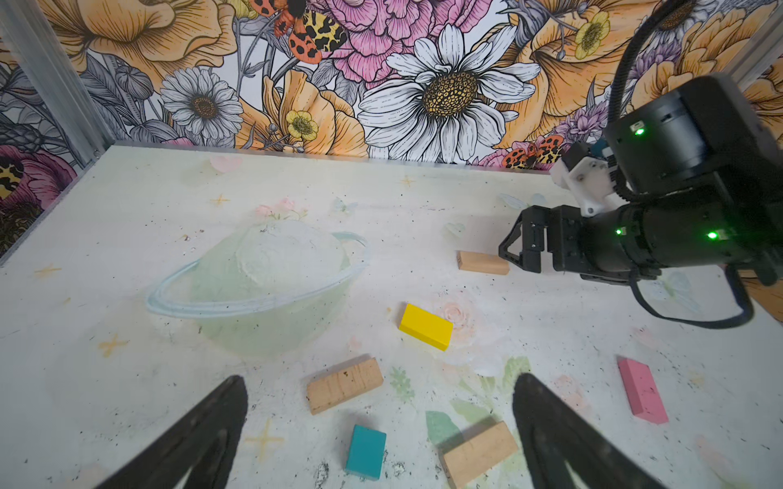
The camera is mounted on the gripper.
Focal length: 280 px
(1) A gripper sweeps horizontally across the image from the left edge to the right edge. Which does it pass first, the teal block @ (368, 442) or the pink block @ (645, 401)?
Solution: the teal block
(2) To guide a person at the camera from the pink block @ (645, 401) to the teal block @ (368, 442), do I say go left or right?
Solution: left
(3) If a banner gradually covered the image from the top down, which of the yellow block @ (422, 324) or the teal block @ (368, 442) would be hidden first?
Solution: the yellow block
